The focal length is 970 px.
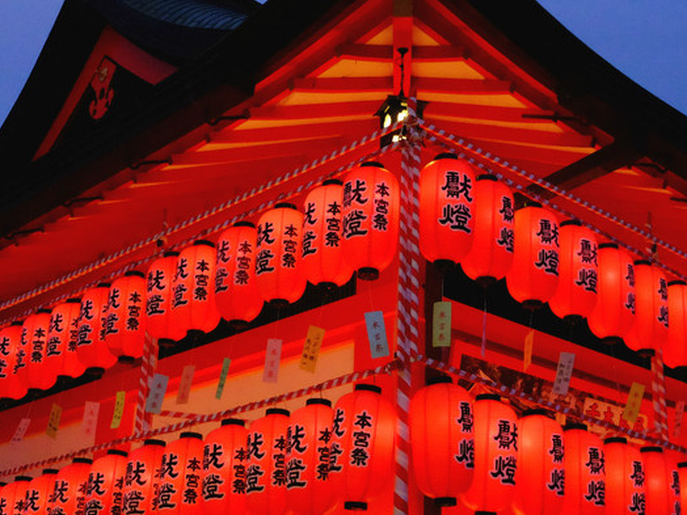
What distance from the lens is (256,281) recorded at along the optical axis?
7.36 m

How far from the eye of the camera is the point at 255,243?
24.7ft

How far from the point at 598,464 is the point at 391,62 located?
341 centimetres

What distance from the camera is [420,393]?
642 centimetres

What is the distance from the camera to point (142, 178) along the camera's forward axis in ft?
29.8

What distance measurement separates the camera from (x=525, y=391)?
9.41m

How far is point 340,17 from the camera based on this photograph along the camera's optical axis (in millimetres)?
6801

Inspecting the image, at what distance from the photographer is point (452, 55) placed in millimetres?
7131

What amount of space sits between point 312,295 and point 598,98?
142 inches

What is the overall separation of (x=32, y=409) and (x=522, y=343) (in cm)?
646

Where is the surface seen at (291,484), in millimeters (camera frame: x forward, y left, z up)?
(6652, 350, -1545)

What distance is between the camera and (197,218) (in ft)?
27.5

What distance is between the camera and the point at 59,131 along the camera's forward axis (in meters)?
14.1

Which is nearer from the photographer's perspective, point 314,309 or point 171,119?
point 171,119

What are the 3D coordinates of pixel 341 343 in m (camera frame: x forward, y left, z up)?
(9.05, 0.01, -0.80)

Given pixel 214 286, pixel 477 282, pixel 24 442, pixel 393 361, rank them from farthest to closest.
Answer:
pixel 24 442 → pixel 477 282 → pixel 214 286 → pixel 393 361

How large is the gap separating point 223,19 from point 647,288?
7937 millimetres

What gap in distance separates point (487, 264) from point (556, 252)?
2.19 feet

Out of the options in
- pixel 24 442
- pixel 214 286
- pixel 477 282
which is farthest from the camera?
pixel 24 442

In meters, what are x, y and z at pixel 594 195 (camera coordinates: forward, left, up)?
(9.59, -2.51, 0.62)

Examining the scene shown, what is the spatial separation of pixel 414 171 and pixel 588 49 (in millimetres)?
1840

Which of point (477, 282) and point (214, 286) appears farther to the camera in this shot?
point (477, 282)

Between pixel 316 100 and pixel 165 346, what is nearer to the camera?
pixel 316 100
